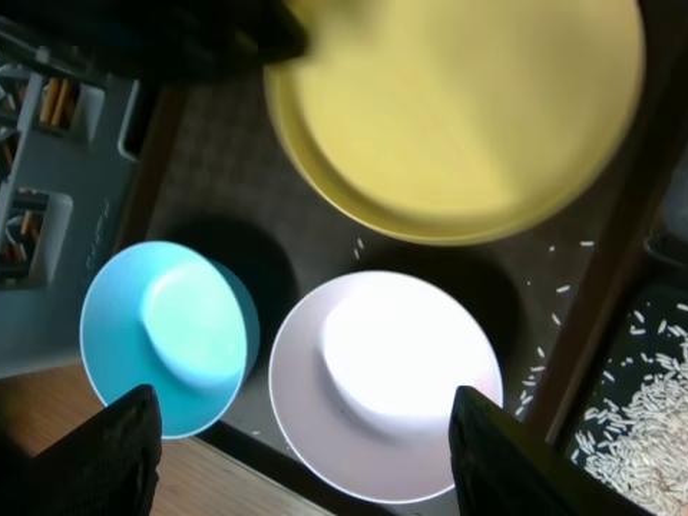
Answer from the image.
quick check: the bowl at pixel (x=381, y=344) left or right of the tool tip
right

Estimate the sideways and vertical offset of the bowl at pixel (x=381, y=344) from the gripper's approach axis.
right: 4.7 centimetres, then down: 8.8 centimetres

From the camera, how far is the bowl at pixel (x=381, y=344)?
27.1 centimetres

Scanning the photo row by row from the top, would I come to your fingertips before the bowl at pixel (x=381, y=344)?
no

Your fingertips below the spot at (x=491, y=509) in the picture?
no

